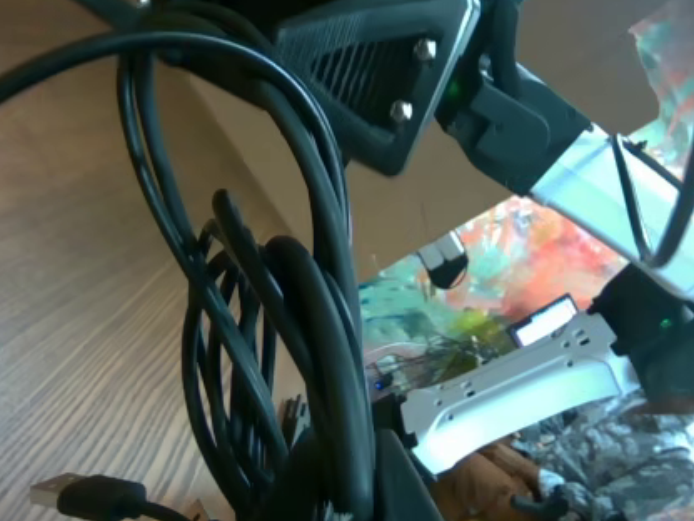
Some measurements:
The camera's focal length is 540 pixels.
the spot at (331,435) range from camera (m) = 0.079
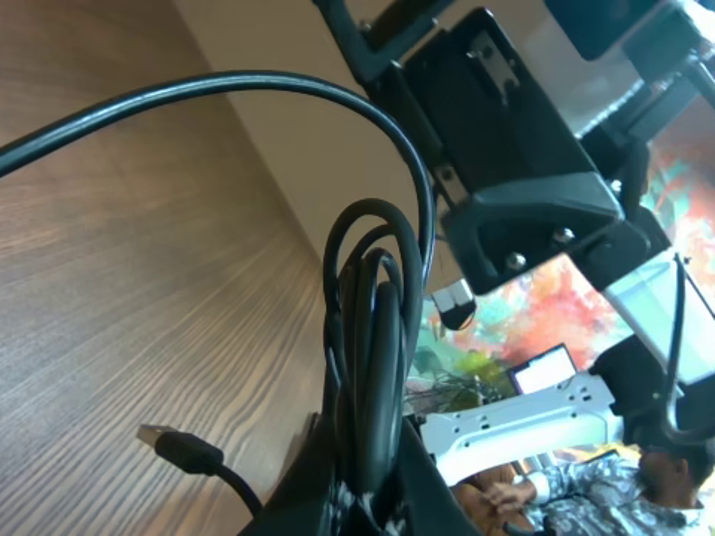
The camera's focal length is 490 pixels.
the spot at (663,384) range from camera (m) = 0.428
